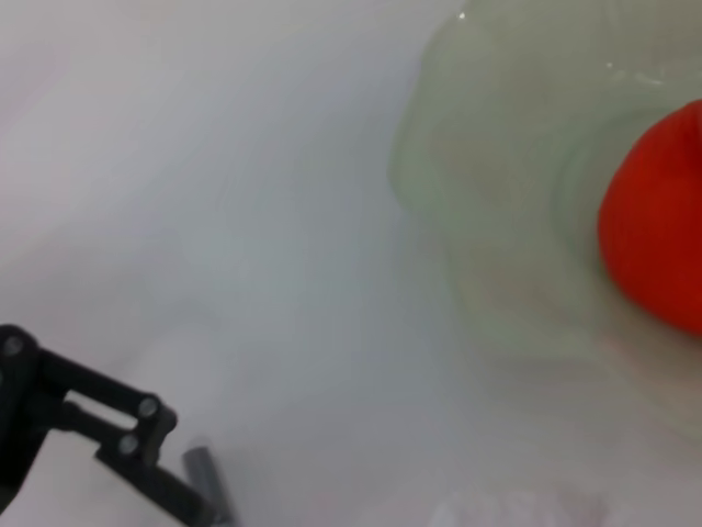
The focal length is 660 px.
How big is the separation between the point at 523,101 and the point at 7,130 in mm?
317

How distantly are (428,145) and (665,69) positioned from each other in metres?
0.111

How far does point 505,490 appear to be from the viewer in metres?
0.251

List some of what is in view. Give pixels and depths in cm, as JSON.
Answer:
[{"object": "plate", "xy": [494, 220], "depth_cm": 30.0}]

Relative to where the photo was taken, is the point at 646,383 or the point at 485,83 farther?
the point at 485,83

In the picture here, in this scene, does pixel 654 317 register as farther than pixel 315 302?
No

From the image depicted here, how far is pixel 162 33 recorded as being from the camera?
0.423 metres

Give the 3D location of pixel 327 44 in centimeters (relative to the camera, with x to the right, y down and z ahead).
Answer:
(-1.8, -12.6, 38.1)

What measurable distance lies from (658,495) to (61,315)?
0.284 metres

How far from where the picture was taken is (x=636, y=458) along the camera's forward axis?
24.4 cm

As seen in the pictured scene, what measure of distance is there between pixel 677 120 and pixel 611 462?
126 mm

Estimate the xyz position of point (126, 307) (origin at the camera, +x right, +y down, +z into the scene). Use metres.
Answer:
(-0.116, 0.022, 0.335)

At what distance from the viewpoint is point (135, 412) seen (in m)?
0.192

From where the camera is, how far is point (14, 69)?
1.462ft

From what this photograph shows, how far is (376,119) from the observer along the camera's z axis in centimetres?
34.7

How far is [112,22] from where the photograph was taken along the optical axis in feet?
1.447

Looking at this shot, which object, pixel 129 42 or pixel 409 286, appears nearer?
pixel 409 286

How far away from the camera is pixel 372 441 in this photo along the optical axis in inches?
10.72
